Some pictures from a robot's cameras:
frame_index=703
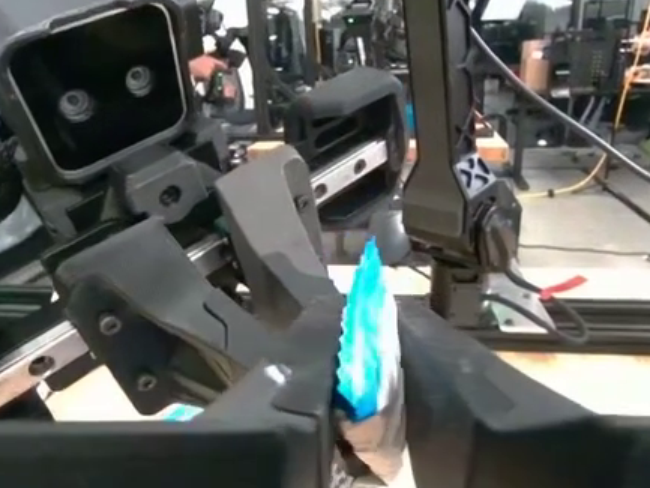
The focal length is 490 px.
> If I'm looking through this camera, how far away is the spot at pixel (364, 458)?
roughly 8.5 cm
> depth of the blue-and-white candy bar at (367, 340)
roughly 8.1 cm
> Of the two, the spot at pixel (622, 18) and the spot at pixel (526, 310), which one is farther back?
the spot at pixel (622, 18)
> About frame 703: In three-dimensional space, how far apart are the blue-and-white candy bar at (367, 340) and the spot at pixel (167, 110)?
roughly 10.1 cm
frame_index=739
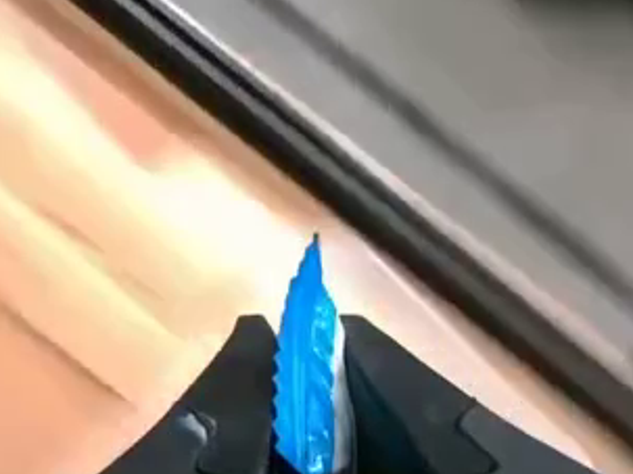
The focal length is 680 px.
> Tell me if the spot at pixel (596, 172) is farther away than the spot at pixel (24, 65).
yes
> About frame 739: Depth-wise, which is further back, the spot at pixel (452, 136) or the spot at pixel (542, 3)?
the spot at pixel (542, 3)
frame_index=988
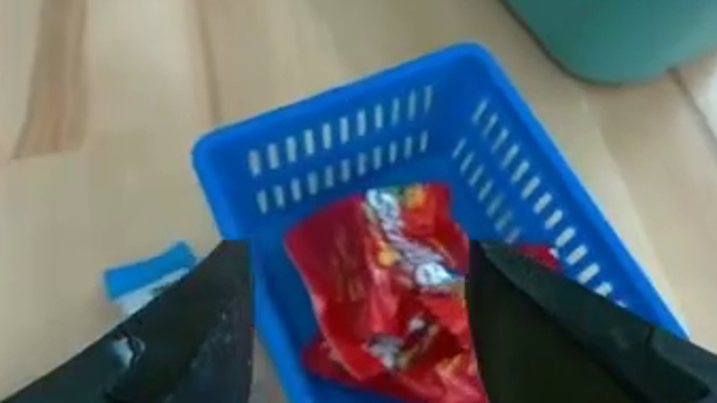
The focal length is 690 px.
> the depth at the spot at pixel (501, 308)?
roughly 9.5 cm
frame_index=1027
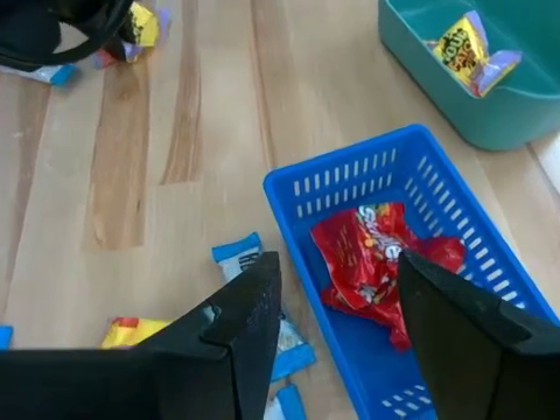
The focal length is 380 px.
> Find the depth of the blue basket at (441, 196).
roughly 23.7 cm
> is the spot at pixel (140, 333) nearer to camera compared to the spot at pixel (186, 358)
no
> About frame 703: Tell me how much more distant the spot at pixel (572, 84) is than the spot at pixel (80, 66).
roughly 321.7 cm
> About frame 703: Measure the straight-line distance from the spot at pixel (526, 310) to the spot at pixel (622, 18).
roughly 388.8 cm
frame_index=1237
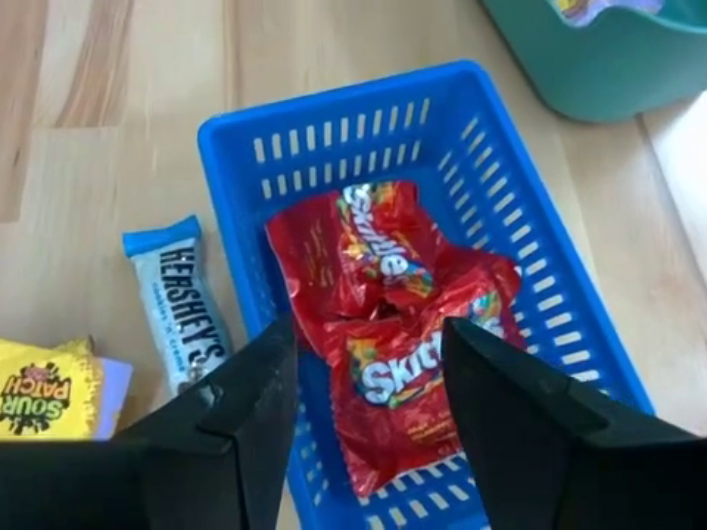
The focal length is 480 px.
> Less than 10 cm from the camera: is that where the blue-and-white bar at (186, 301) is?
no
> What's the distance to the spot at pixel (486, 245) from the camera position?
roughly 20.5 cm
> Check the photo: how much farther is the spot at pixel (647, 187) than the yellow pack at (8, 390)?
roughly 8.6 cm
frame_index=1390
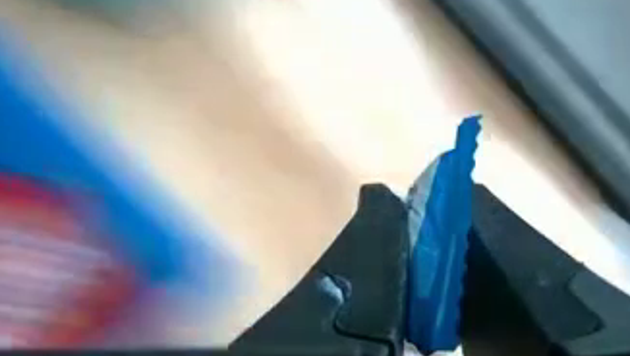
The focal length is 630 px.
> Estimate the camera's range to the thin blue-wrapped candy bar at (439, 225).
roughly 8.7 cm
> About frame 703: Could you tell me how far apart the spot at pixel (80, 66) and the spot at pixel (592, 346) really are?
roughly 46.5 cm
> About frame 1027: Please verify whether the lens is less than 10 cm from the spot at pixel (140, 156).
no
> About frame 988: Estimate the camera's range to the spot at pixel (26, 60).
roughly 30.4 cm
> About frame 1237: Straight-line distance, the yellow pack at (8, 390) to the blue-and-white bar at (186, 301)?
roughly 6.7 cm
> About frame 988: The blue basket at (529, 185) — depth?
roughly 24.8 cm
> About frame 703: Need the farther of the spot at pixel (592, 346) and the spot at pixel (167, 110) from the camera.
the spot at pixel (592, 346)
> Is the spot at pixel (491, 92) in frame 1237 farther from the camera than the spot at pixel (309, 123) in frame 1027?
no
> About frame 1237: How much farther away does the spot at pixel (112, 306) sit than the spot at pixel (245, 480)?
roughly 13.8 cm
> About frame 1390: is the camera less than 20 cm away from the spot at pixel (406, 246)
yes
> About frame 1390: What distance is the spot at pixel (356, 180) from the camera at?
roughly 31.9 cm
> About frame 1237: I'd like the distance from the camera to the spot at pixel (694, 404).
roughly 21.3 cm
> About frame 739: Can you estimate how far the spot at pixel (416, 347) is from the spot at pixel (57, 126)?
roughly 17.8 cm
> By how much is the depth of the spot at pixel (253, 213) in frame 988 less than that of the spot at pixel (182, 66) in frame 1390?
5.8 cm
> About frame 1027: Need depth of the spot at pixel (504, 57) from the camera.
roughly 30.8 cm
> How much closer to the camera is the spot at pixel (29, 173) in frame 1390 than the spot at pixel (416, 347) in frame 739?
4.3 cm
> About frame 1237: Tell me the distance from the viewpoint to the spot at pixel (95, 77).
roughly 23.4 cm
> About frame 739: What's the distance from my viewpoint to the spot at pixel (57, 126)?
roughly 27.7 cm
